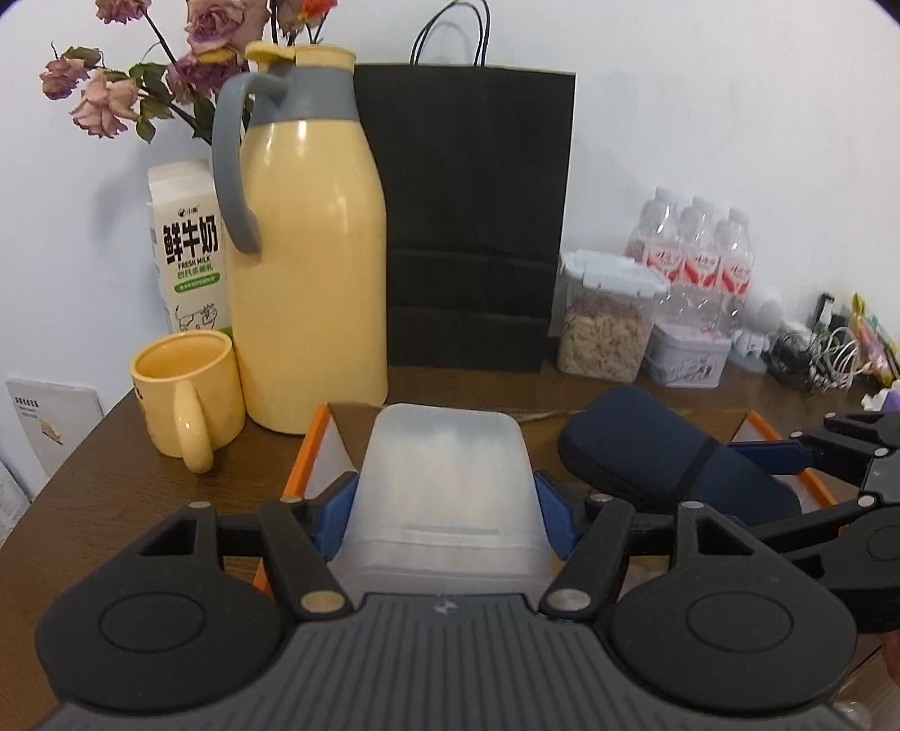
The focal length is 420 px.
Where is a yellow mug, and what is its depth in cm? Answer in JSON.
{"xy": [186, 394], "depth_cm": 25.9}
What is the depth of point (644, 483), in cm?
17.1
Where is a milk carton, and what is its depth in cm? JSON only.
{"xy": [189, 248], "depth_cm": 34.6}
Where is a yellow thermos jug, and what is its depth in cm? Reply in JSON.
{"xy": [310, 253], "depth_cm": 27.9}
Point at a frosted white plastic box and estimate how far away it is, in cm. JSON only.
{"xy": [445, 478], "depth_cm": 13.1}
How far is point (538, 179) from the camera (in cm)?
37.5
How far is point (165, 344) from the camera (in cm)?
31.7
